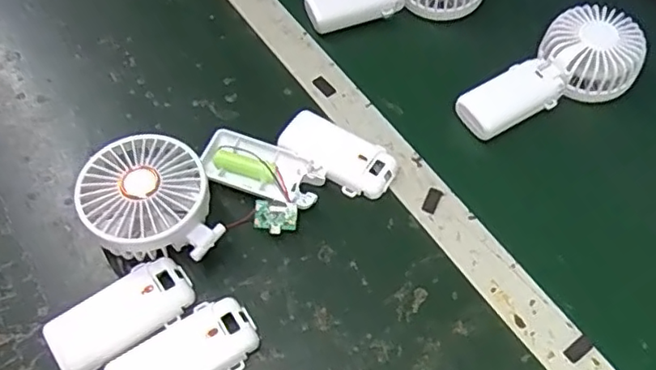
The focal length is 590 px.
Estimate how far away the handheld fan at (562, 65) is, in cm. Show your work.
Endpoints: (480, 140), (631, 17)
Real size ~ 16.9 cm
Size in pixels = sqrt((631 - 480)**2 + (140 - 17)**2) = 195 px
Distance = focal length * real size / size in pixels = 590 * 16.9 / 195 = 51.1 cm
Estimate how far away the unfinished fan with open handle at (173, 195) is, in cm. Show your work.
Endpoints: (73, 196), (324, 182)
Real size ~ 18.1 cm
Size in pixels = sqrt((324 - 73)**2 + (196 - 182)**2) = 251 px
Distance = focal length * real size / size in pixels = 590 * 18.1 / 251 = 42.5 cm
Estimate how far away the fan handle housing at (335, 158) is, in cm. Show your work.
Endpoints: (283, 130), (390, 184)
Real size ~ 9.5 cm
Size in pixels = sqrt((390 - 283)**2 + (184 - 130)**2) = 120 px
Distance = focal length * real size / size in pixels = 590 * 9.5 / 120 = 46.7 cm
